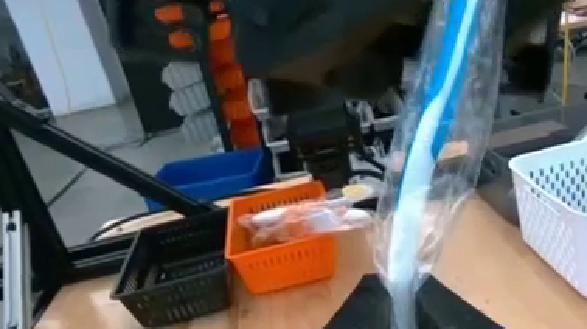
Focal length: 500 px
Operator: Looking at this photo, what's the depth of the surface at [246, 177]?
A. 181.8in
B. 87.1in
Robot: B
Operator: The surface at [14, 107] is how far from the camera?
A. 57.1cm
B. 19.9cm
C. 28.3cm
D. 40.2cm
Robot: A
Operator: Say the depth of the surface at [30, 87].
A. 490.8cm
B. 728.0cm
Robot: A
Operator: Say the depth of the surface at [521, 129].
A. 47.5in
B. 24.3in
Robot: B
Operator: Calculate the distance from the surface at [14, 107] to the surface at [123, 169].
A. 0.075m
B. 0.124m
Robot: B
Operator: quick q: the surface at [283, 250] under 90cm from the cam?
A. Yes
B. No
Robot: A
